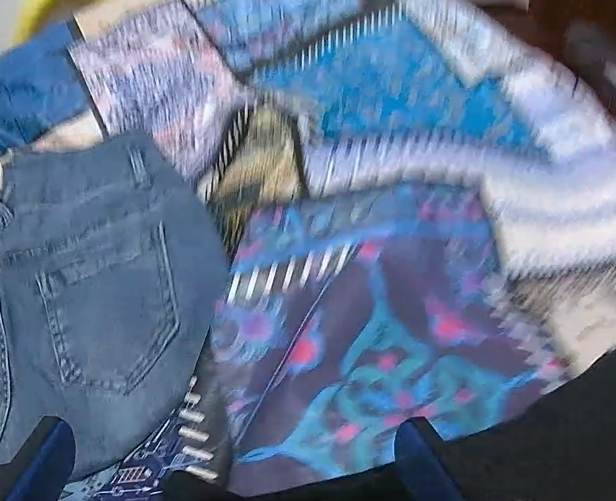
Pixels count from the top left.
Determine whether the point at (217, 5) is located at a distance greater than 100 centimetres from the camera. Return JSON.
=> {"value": false}
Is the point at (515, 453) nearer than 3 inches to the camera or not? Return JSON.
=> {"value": false}
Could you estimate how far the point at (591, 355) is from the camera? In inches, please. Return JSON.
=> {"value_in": 7.9}
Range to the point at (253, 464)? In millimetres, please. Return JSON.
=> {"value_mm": 166}
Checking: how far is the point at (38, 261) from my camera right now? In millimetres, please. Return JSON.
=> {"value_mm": 306}
